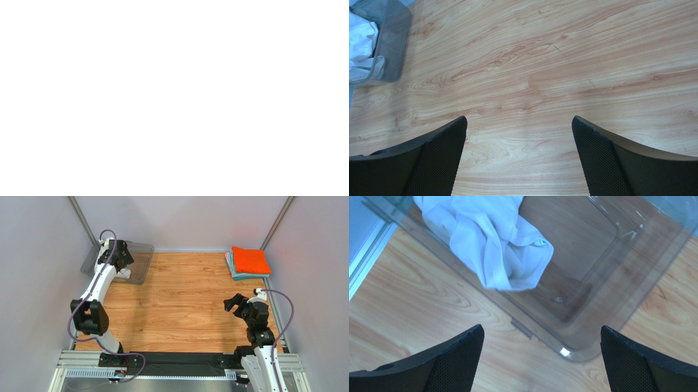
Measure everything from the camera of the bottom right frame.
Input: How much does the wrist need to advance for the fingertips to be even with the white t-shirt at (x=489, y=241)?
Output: 0.161 m.
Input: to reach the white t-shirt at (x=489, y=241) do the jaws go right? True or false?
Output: False.
